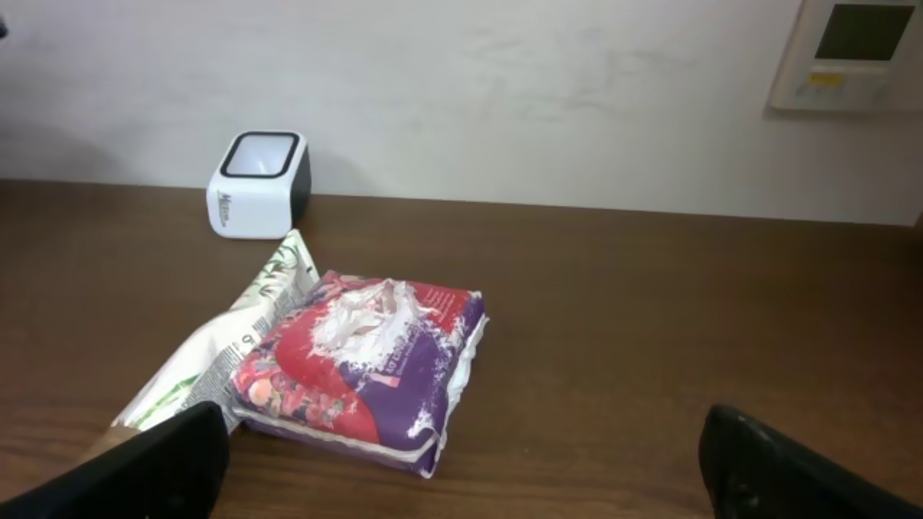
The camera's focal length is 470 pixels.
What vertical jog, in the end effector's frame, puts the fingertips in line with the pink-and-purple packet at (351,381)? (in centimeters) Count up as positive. -9.9
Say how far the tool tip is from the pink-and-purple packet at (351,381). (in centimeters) 17.8
